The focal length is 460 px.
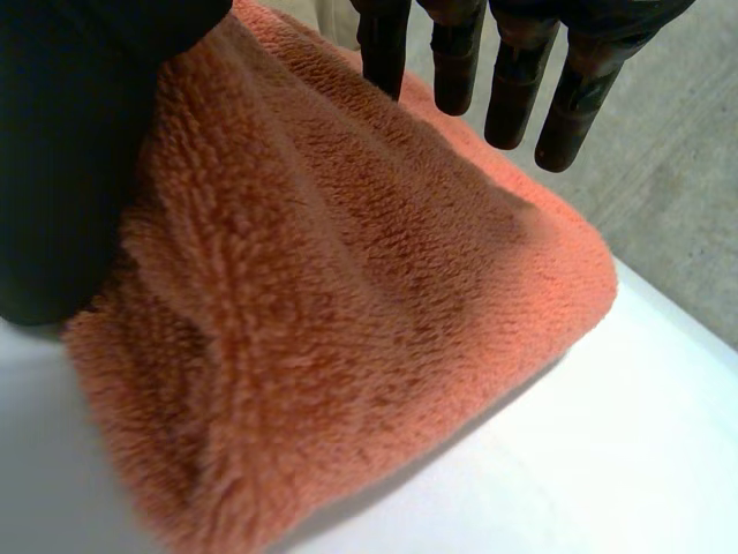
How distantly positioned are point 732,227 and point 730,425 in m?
0.360

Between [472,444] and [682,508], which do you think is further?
[682,508]

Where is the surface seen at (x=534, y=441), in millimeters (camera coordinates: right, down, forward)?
(57, 56, 152)

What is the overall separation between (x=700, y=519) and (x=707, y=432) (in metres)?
0.097

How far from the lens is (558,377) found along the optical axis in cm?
19.9

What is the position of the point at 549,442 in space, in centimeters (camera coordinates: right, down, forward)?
(6.4, 5.8, 15.6)

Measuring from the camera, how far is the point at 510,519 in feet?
0.385

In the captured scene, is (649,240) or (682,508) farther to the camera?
(649,240)

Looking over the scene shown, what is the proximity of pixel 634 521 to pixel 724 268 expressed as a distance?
1.712ft

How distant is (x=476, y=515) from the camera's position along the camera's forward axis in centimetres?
11.3

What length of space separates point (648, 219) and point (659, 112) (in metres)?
0.134

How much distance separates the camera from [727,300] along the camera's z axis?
0.532 m

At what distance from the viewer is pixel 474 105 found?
0.715 meters

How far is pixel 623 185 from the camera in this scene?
594mm

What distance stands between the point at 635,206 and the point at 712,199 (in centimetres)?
7.9

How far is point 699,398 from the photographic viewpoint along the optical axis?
281 millimetres

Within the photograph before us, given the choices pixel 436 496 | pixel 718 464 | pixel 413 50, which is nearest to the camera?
pixel 436 496

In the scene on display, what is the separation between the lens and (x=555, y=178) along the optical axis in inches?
25.43

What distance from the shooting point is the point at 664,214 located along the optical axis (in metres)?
0.566

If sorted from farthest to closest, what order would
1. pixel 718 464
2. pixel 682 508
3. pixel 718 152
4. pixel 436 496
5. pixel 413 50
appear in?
pixel 413 50 > pixel 718 152 > pixel 718 464 > pixel 682 508 > pixel 436 496

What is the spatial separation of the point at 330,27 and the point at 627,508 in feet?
1.341

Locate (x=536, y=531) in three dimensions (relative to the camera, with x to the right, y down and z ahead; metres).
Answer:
(0.045, 0.068, 0.119)

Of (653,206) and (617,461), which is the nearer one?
(617,461)
